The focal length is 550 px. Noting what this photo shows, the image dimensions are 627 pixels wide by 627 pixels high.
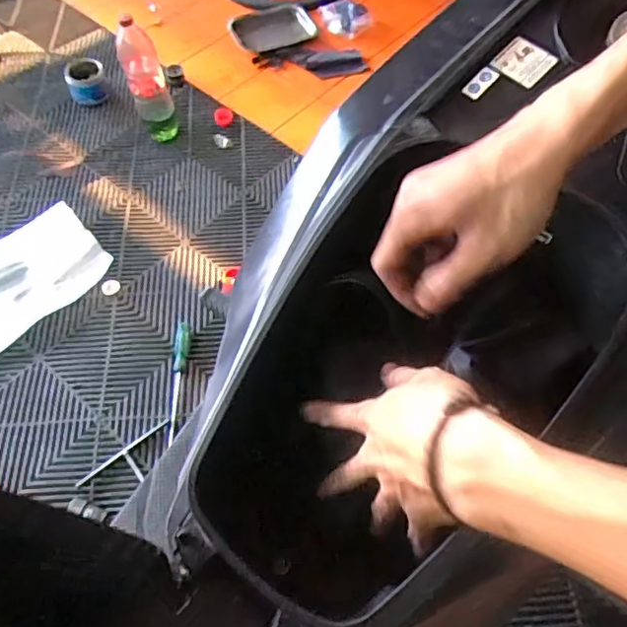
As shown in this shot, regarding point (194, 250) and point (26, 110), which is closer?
point (194, 250)

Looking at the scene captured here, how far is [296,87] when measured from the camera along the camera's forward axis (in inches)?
62.15

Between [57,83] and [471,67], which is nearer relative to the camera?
[471,67]

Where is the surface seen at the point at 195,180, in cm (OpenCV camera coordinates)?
(-29.7, -33.4, 137.8)

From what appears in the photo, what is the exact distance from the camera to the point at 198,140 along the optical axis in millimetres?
1448

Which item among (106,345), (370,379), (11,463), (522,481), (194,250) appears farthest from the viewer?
(194,250)

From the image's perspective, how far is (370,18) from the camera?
5.608 ft

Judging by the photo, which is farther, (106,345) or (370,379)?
(106,345)

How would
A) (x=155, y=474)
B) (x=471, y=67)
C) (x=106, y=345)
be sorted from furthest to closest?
(x=106, y=345), (x=155, y=474), (x=471, y=67)

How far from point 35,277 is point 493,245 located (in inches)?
45.68

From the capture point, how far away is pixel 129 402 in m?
1.093

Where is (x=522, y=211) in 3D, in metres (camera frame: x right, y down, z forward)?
(0.117, -0.057, 0.309)

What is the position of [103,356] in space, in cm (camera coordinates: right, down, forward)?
(-43.6, 8.9, 113.5)

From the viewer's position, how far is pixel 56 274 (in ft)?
4.035

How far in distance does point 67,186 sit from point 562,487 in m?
1.384

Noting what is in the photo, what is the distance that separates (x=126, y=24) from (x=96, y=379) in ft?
2.483

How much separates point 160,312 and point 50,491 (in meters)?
0.405

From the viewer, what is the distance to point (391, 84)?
476mm

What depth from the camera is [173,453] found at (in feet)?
2.235

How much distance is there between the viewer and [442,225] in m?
0.322

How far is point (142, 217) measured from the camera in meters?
1.316

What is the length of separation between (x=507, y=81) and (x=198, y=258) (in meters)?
0.914

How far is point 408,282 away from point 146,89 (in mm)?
1167
